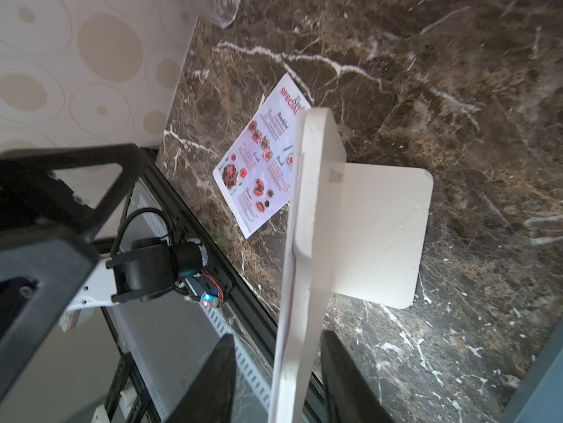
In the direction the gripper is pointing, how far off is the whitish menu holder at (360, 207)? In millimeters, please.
roughly 192 millimeters
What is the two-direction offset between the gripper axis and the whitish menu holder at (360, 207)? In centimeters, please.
9.6 centimeters to the right / 3.6 centimeters down
